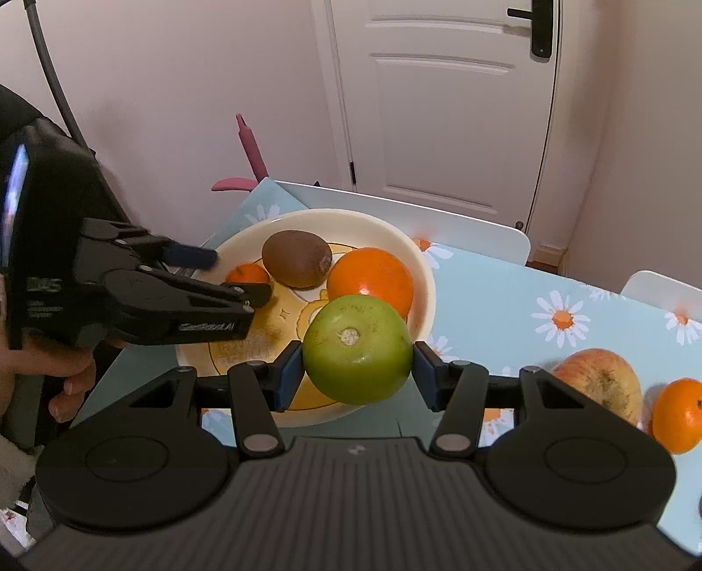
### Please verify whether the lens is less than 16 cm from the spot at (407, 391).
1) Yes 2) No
2)

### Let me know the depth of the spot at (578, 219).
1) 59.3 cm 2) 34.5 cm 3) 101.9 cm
3)

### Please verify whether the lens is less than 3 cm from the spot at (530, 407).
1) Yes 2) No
2)

